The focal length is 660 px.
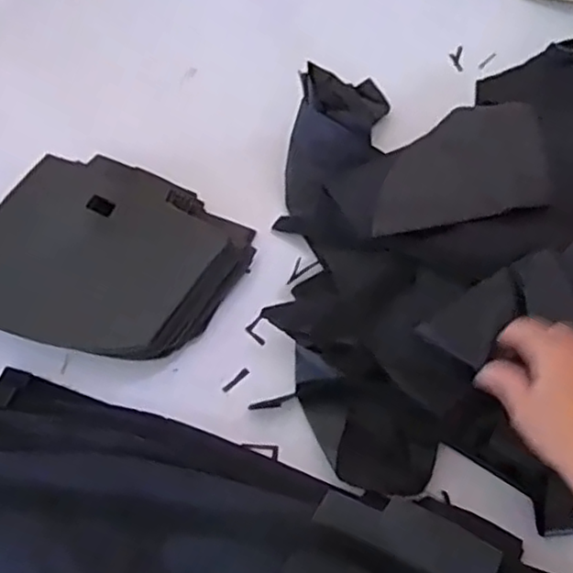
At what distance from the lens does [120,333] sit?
60.5 cm

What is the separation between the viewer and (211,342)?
2.119 feet

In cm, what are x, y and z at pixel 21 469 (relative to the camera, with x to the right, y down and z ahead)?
(-22.7, 16.0, 58.8)

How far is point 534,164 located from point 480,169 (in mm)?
51

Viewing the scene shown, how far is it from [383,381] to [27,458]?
0.317 metres

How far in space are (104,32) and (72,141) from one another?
14.7 cm

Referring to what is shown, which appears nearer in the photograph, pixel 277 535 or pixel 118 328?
pixel 277 535

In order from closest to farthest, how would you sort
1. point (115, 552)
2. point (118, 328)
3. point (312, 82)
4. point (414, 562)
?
1. point (414, 562)
2. point (115, 552)
3. point (118, 328)
4. point (312, 82)

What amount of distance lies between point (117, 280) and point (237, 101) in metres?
0.283

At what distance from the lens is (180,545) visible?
538mm

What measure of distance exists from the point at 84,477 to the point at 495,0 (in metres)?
0.696

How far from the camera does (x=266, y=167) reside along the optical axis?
0.793 m

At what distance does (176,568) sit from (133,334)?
0.205 metres

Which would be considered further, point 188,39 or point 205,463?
point 188,39

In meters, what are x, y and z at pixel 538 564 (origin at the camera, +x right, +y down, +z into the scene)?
(0.206, 0.227, 0.502)

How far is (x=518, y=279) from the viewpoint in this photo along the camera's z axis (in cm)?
56.4

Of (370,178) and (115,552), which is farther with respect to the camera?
(370,178)

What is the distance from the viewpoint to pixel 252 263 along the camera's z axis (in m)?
0.674

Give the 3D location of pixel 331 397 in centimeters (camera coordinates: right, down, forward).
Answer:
(4.1, 10.0, 58.7)

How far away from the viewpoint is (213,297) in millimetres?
639

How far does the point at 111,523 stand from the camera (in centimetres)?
55.8

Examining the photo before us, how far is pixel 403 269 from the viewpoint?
60.4 cm

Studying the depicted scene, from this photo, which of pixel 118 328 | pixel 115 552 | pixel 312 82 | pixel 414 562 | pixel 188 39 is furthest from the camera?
pixel 188 39
